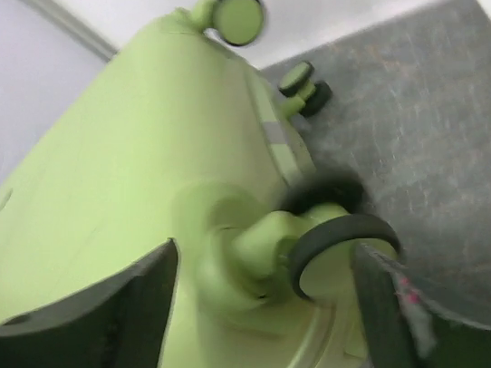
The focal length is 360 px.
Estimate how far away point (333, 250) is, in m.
0.167
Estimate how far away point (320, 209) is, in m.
0.200
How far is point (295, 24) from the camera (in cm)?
54.9
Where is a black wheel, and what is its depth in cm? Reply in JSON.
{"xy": [322, 95], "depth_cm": 47.5}
